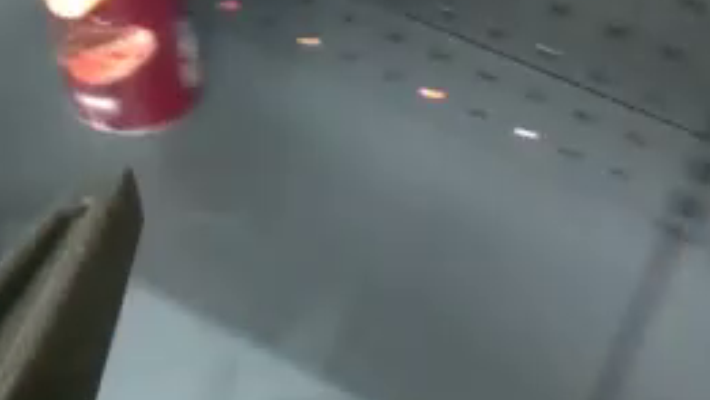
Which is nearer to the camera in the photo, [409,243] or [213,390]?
[213,390]

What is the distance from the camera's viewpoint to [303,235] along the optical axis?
0.403 meters

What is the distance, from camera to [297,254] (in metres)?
0.395

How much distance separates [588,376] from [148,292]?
0.189m

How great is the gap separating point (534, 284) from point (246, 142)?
15.4 cm

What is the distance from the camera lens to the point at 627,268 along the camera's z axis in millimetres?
393

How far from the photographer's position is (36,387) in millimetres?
90

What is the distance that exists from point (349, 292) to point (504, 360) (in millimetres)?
73

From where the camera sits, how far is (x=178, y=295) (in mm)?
382

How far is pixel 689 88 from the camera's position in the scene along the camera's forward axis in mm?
365

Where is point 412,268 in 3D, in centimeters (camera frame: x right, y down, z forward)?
(2.6, 3.0, 39.2)

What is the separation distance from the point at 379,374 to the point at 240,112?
158 millimetres

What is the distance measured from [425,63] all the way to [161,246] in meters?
0.154

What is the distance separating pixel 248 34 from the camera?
0.477 m

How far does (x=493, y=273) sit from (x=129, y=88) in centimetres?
18.8

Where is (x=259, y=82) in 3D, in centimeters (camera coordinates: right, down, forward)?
(-4.7, -5.9, 45.8)

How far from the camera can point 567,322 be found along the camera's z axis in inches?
14.83

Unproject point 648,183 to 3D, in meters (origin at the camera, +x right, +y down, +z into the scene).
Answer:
(0.139, -0.008, 0.409)

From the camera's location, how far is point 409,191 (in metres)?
0.417

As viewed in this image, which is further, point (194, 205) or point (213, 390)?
point (194, 205)
